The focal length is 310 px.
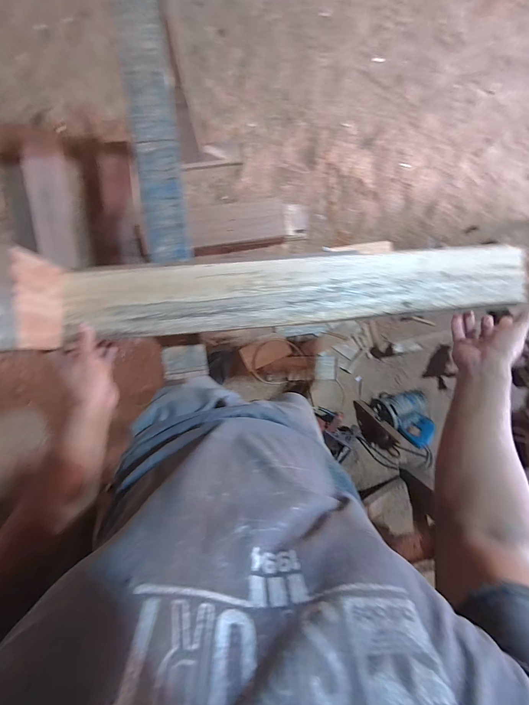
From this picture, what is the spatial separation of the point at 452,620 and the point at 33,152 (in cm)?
164.9

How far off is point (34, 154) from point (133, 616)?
153.9 cm

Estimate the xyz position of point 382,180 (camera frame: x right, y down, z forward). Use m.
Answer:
(0.518, -0.759, 1.348)

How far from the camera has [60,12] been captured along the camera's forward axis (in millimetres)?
1169

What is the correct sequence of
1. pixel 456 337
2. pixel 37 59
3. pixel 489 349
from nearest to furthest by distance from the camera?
pixel 489 349 < pixel 456 337 < pixel 37 59

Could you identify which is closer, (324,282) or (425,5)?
(324,282)

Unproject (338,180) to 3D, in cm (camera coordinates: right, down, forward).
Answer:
(31.7, -74.3, 131.9)

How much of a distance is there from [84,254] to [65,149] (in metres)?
0.392

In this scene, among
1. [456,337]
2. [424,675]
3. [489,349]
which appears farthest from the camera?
[456,337]

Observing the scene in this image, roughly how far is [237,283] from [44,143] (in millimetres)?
1221

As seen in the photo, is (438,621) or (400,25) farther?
(400,25)

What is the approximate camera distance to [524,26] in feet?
4.518

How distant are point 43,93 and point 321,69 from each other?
1.145 m

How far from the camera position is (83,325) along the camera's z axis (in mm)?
465

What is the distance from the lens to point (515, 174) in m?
1.359

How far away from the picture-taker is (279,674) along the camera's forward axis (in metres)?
0.150

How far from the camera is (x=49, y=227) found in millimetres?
1182

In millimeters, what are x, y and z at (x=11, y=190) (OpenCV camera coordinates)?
(-1033, -664, 1251)

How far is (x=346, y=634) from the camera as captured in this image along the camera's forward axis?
0.172 metres

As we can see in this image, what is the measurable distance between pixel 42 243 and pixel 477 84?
192.9 cm

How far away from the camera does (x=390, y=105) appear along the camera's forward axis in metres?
1.321

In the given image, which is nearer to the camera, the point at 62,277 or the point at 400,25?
the point at 62,277

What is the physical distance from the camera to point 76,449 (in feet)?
1.305
